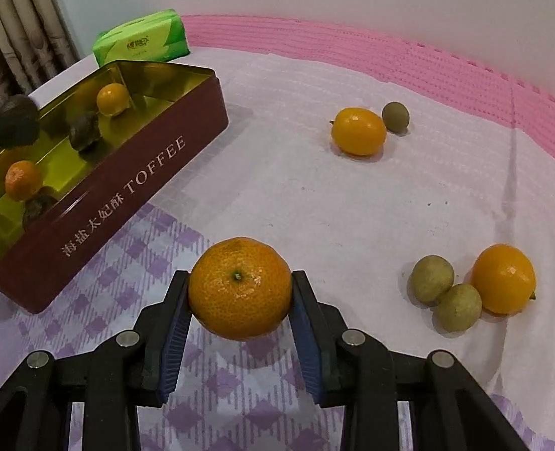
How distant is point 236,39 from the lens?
39.6 centimetres

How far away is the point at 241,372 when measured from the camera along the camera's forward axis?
13.8 cm

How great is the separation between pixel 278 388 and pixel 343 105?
234mm

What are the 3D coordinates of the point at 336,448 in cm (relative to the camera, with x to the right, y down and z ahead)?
(3.0, 10.2, 11.3)

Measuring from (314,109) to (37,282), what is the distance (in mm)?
257

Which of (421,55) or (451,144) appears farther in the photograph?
(421,55)

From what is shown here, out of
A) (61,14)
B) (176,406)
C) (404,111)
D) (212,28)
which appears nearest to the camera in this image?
(176,406)

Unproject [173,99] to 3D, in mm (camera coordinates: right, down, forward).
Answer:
(-106, -130, 288)

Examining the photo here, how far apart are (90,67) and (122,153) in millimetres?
410

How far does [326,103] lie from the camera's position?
267 millimetres

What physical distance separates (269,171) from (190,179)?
5.9cm

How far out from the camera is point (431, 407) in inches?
2.34

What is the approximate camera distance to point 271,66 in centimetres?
32.5

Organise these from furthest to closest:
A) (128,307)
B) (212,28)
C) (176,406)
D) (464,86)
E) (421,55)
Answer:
1. (212,28)
2. (421,55)
3. (464,86)
4. (128,307)
5. (176,406)

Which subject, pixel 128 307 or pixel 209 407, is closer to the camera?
pixel 209 407

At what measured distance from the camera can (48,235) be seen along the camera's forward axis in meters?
0.147

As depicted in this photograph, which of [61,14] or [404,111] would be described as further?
[61,14]

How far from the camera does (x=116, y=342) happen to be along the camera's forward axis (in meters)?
0.073

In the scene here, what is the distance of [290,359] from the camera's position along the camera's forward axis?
0.464 ft

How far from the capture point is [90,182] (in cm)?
16.1

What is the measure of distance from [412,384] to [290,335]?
0.281ft

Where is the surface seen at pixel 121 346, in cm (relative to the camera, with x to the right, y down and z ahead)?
(-4.1, 3.4, 7.2)

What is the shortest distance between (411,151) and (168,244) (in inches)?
7.46
